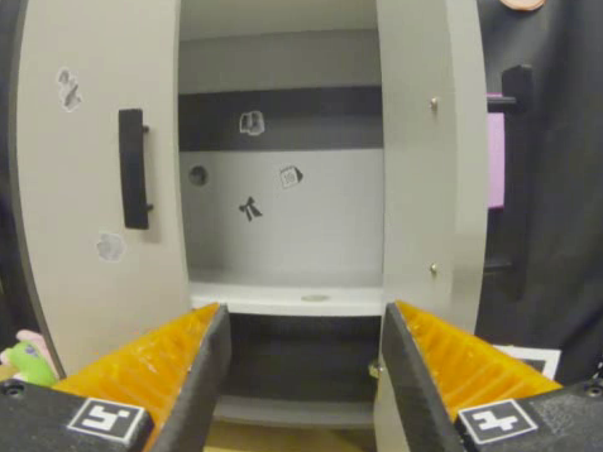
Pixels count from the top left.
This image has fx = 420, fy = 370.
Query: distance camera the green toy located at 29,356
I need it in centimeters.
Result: 68.4 centimeters or so.
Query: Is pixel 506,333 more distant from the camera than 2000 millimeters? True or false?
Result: false
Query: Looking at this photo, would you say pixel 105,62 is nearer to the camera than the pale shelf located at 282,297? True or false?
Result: true
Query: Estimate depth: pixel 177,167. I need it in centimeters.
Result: Approximately 45.3 centimeters.
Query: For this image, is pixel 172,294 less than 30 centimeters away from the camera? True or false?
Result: false
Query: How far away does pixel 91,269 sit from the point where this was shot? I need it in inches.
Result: Roughly 19.7 inches from the viewpoint.
